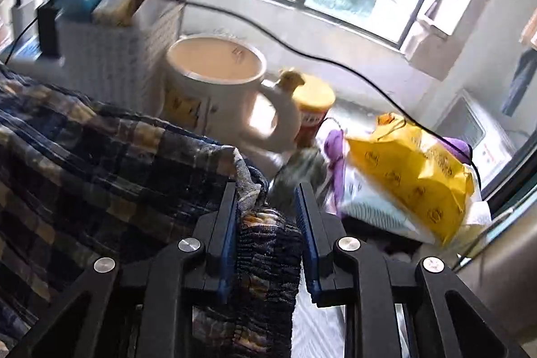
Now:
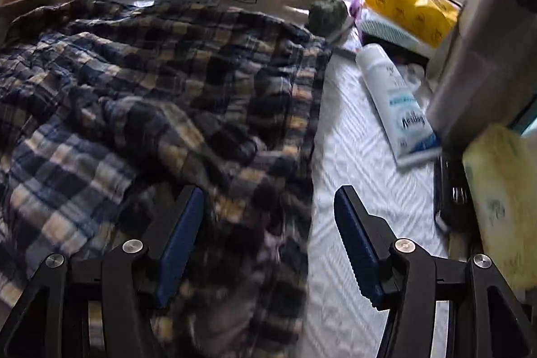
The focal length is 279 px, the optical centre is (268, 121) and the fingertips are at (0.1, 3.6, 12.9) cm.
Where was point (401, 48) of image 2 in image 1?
[390, 234]
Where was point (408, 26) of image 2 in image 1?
[402, 196]
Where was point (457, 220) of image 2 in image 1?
out of view
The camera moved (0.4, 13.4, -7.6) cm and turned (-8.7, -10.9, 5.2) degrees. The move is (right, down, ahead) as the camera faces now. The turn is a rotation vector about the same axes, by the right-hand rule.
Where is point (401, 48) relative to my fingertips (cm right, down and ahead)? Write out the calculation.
Match in image 1: (390, 234)
Lens distortion: too large to triangulate
Depth by eye ≈ 28.0 cm
Right of the camera ≈ 15.0 cm
Down from the camera ≈ -8.2 cm
Offset = (right, down, depth) - fingertips = (15.0, -8.2, 28.0) - (0.1, 3.6, 12.9) = (14.9, -11.8, 15.1) cm
Between the fingers? no
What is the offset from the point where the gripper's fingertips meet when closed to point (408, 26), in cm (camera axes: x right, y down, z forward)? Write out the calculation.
Match in image 1: (402, 196)
Lens distortion: too large to triangulate
Depth by eye ≈ 28.3 cm
Right of the camera ≈ 16.5 cm
Down from the camera ≈ -11.2 cm
Offset = (right, down, depth) - fingertips = (16.5, -11.2, 28.3) - (0.1, 3.6, 12.9) = (16.4, -14.8, 15.4) cm
Between the fingers? no
